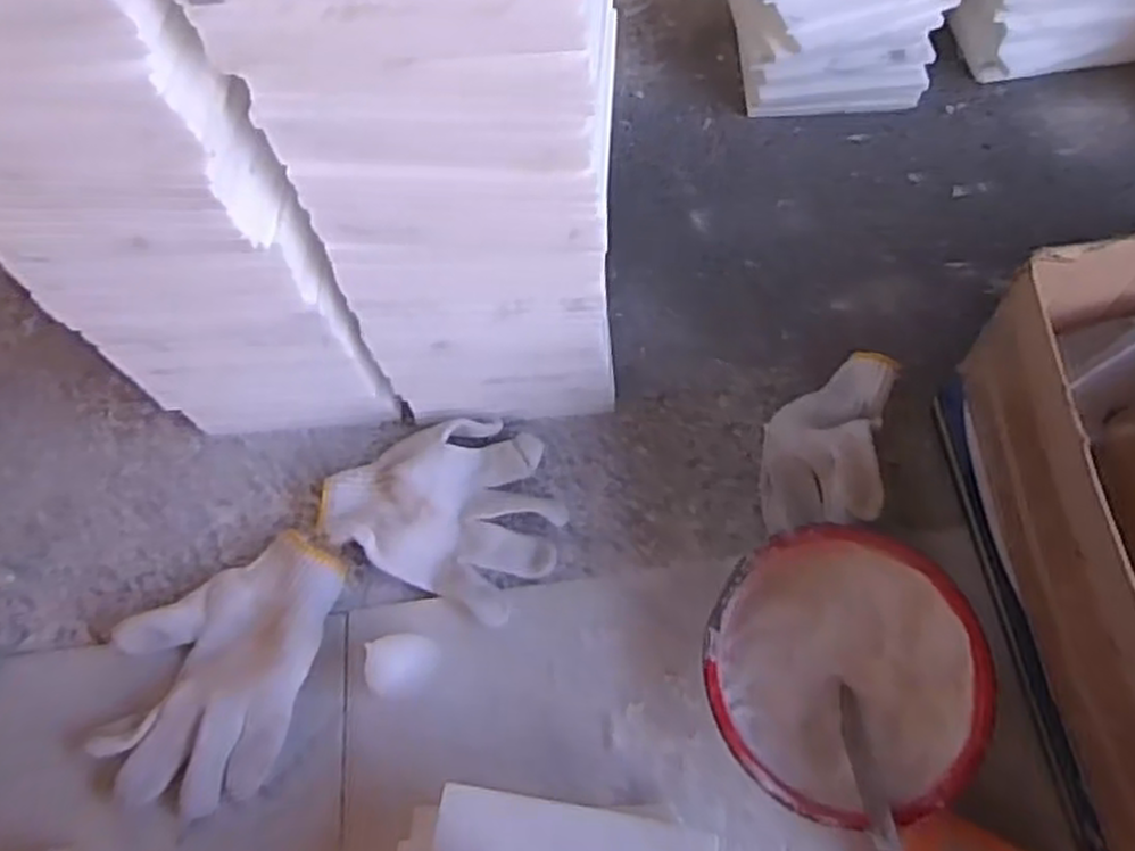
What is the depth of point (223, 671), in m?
0.56
